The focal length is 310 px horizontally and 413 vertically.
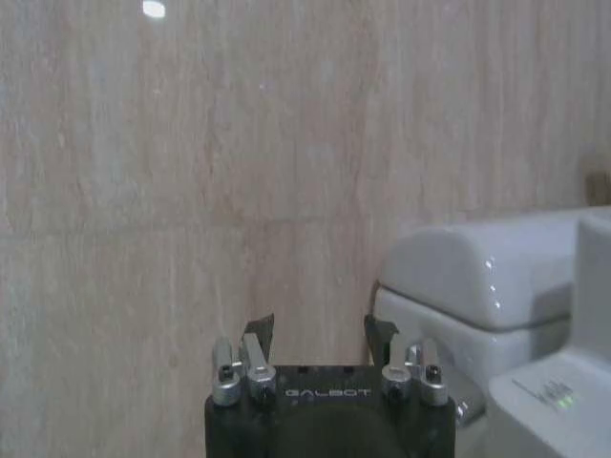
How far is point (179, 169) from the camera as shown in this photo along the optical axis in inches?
12.47

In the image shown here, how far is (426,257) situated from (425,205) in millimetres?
150

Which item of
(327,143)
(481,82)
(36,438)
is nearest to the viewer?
(36,438)

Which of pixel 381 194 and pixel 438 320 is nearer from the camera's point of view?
pixel 438 320

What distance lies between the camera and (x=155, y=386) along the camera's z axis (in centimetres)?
30.3

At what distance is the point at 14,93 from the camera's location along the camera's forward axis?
26.9 cm

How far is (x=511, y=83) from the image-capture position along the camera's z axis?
0.535m

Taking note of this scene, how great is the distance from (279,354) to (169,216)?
16.6 centimetres

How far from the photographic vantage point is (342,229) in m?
0.392

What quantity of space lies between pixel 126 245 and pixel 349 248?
0.817 ft

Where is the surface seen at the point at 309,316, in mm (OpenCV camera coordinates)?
(1, 74, 372)

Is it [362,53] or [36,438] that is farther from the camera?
[362,53]

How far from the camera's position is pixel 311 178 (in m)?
0.376

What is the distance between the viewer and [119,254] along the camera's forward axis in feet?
0.965

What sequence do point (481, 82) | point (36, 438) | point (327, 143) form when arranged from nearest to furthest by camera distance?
point (36, 438), point (327, 143), point (481, 82)

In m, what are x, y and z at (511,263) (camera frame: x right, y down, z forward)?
(0.166, 0.018, 0.252)

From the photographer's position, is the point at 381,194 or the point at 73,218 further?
the point at 381,194

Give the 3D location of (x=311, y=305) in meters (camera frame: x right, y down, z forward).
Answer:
(0.003, 0.064, 0.374)

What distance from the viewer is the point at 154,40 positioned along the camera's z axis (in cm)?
31.0

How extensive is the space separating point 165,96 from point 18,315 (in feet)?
0.640

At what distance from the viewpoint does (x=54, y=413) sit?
273mm

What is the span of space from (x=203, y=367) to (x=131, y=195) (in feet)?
0.489

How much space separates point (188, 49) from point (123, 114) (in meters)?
0.083
